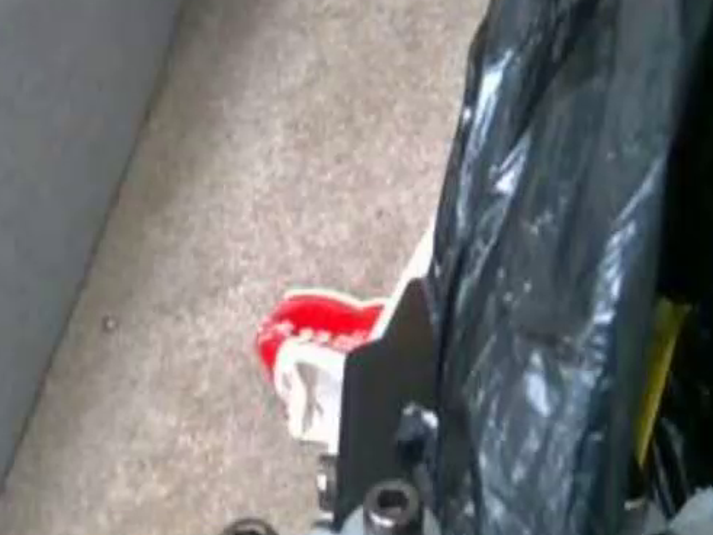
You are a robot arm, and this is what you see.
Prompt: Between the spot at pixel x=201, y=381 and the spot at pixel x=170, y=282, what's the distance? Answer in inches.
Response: It comes to 2.9 in.

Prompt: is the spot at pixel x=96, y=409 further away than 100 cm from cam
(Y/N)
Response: N

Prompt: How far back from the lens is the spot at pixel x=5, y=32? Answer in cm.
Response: Looks like 45.0 cm.

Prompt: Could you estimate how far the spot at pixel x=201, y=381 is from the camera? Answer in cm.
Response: It's 45.3 cm away.

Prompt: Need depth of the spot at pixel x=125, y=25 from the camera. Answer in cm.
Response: About 57.0 cm from the camera.

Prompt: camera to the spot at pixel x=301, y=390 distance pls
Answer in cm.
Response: About 40.4 cm from the camera.

